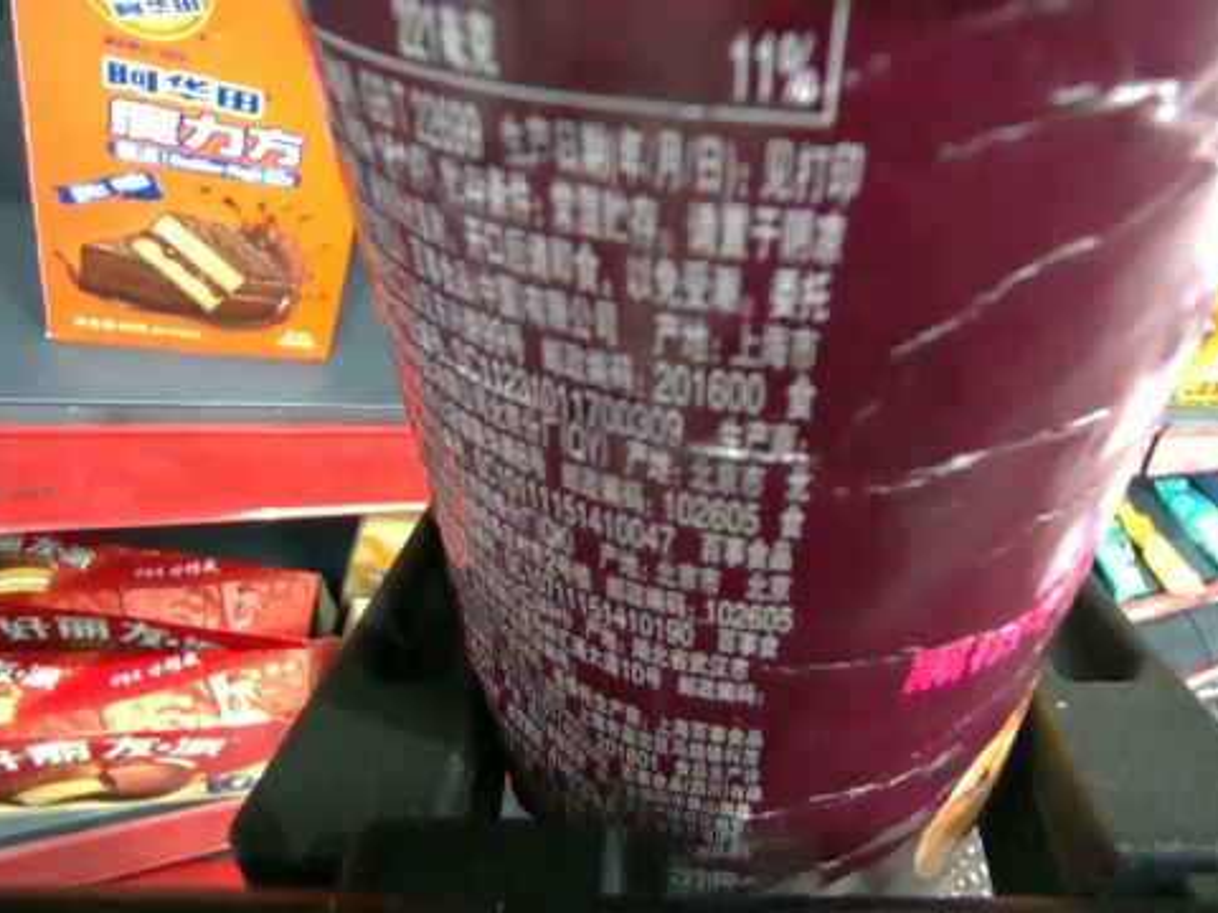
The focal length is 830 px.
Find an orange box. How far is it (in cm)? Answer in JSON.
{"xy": [186, 168], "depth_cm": 27.8}
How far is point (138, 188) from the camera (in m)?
0.277
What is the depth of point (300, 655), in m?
0.530
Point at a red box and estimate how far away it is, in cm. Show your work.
Pixel: (21, 594)
Endpoints: (117, 546), (117, 647)
Apparent span = 647 - 546 = 101 px
Real span: about 6.4 cm
Depth = focal length * real span / apparent span = 830 * 6.4 / 101 = 52.6 cm
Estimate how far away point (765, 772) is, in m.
0.068
